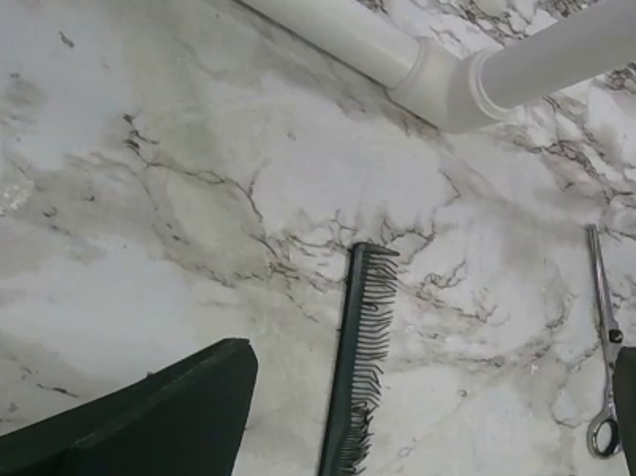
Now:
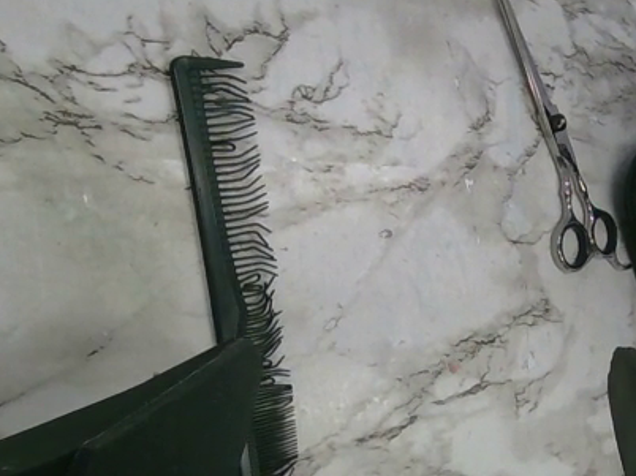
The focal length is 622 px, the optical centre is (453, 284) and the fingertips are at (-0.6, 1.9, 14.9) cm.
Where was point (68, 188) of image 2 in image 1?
[266, 314]
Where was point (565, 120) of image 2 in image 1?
[622, 335]
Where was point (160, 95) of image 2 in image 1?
[340, 264]
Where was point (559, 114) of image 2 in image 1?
[617, 329]
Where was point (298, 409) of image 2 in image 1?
out of view
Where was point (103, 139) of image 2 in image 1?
[297, 286]
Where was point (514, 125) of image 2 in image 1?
[580, 330]
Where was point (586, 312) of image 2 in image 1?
out of view
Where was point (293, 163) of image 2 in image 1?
[412, 327]
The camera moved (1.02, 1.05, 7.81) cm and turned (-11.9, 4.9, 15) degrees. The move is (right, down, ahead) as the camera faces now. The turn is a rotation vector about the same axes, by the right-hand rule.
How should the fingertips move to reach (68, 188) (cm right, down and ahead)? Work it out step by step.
In image 1: (266, 314)
Lens distortion: small
With the camera's turn undone = (266, 314) rotated by (11.9, -4.9, -15) degrees = (204, 241)
Shift in x = 204 − 68 = 136 px
Pixels from centre = 204 − 453 = -249 px
Depth = (focal length × move right − pixels from centre × move ahead) ÷ shift = (622 × 1.02 − (-249) × 7.81) ÷ 136 = (634.44 − (-1944.69)) ÷ 136 = 2579.13 ÷ 136 = 19.0 cm
Right of the camera = (x − centre x) × depth ÷ focal length = (68 − 453) × 19.0 ÷ 622 = -11.8 cm
Down from the camera = (y − centre y) × depth ÷ focal length = (188 − 284) × 19.0 ÷ 622 = -2.9 cm
From the fingertips = (right, down, depth) − fingertips = (-11.8, -2.9, 19.0) − (-0.6, 1.9, 14.9) = (-11.2, -4.8, 4.1) cm
Between the fingers? no
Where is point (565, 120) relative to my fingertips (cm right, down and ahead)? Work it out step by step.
In image 1: (622, 335)
Lens distortion: small
With the camera's turn undone = (622, 335) rotated by (11.9, -4.9, -15) degrees = (559, 169)
Shift in y = 169 − 120 = 49 px
Pixels from centre = 169 − 284 = -115 px
Depth = (focal length × move down − pixels from centre × move ahead) ÷ shift = (622 × 1.05 − (-115) × 7.81) ÷ 49 = (653.1 − (-898.15)) ÷ 49 = 1551.25 ÷ 49 = 31.7 cm
Right of the camera = (x − centre x) × depth ÷ focal length = (565 − 453) × 31.7 ÷ 622 = 5.7 cm
Down from the camera = (y − centre y) × depth ÷ focal length = (120 − 284) × 31.7 ÷ 622 = -8.4 cm
From the fingertips = (right, down, depth) − fingertips = (5.7, -8.4, 31.7) − (-0.6, 1.9, 14.9) = (6.3, -10.3, 16.8) cm
Between the fingers? no
